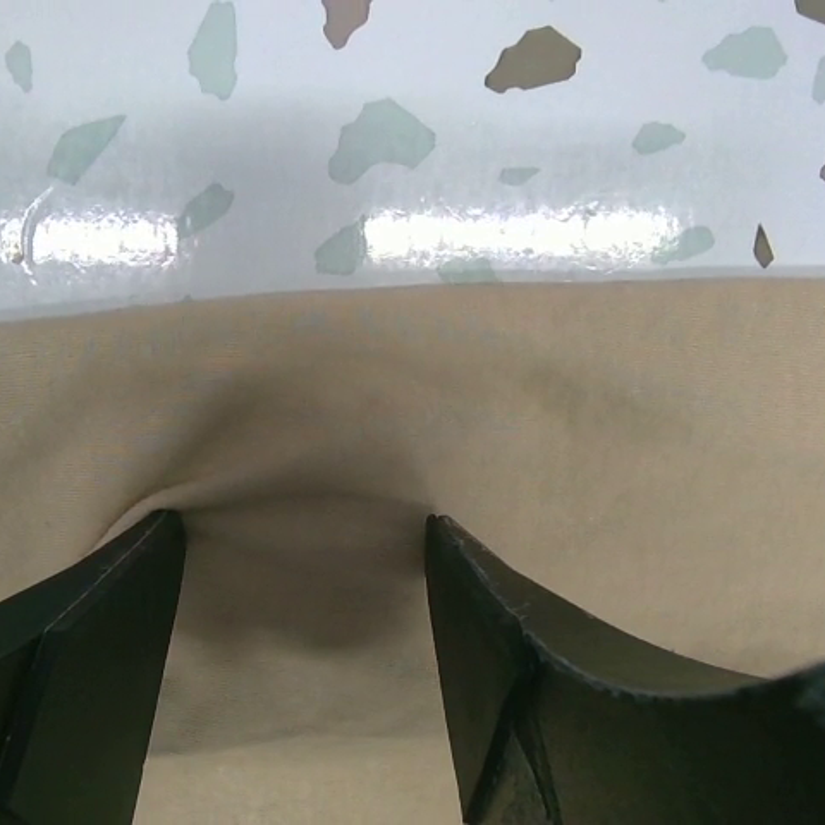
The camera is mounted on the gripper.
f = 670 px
> How far must I translate sideways so my jaws align with the cloth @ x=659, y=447? (Unit: inches) No need to be exact.
3 to the right
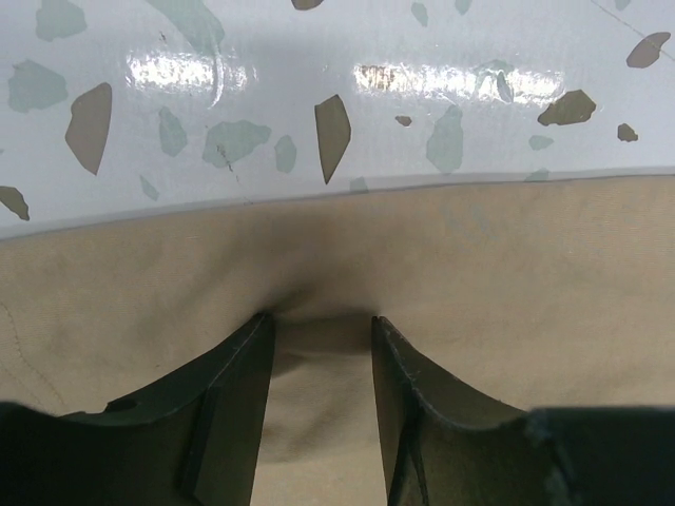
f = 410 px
> How far must I translate sideways so my jaws align with the cloth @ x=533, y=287? (Unit: inches) No need to be exact.
3 to the right
